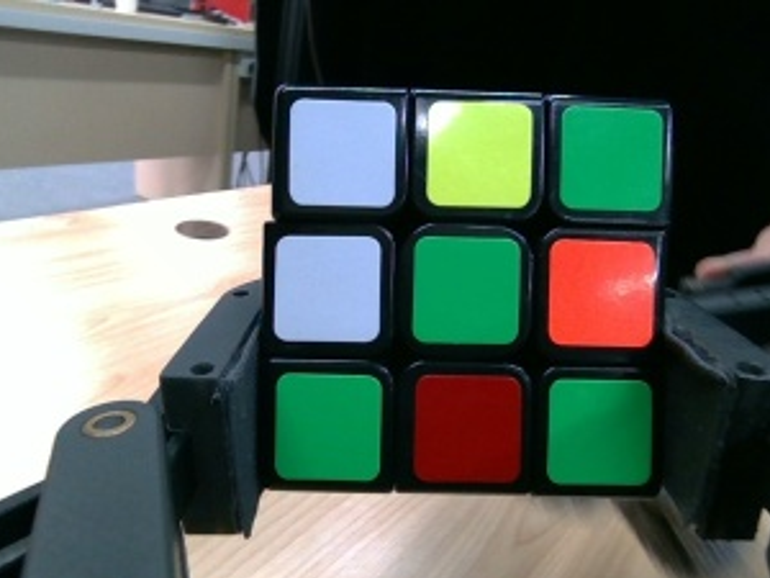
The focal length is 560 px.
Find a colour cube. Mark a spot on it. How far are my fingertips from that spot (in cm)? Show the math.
Where the fingertips would meet: pixel (436, 345), depth ~ 11.4 cm
Colour cube: pixel (460, 342), depth ~ 8.6 cm
Ahead = object depth - fingertip depth = 8.6 - 11.4 = -2.8 cm
Right of the fingertips ~ 0.1 cm
Down from the fingertips ~ -0.2 cm
Straight-line distance = sqrt(ahead**2 + right**2 + down**2) = sqrt((-2.8)**2 + 0.1**2 + (-0.2)**2) = 2.8 cm
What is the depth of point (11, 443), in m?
0.263
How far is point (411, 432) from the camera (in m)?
0.086
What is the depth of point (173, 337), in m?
0.364
